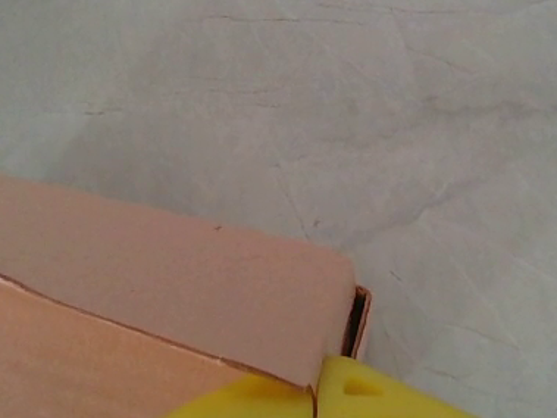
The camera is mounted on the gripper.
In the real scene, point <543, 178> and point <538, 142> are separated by 1.4 cm, point to point.
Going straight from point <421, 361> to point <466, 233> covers 4.7 cm.
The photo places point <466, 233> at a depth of 20.4 cm.
